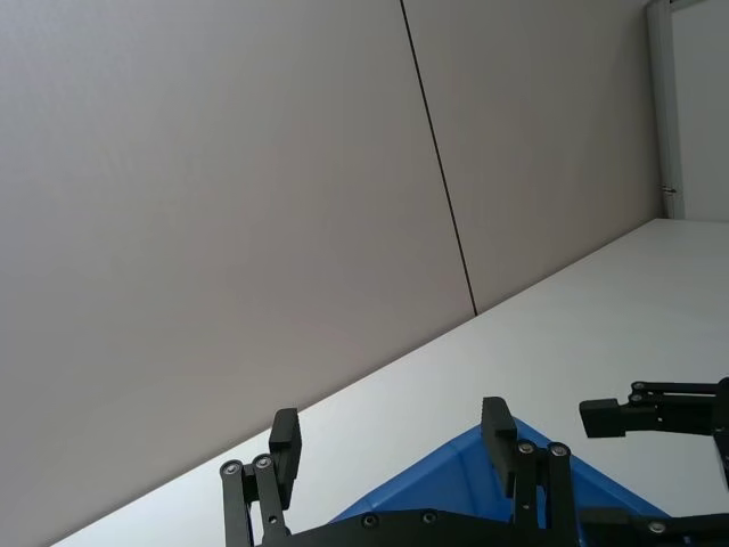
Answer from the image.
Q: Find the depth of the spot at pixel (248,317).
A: 490 millimetres
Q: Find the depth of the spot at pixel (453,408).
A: 479 millimetres
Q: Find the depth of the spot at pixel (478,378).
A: 515 millimetres
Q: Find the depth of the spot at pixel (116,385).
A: 438 millimetres
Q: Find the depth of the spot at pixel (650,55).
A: 707 millimetres
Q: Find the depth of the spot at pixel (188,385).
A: 467 millimetres
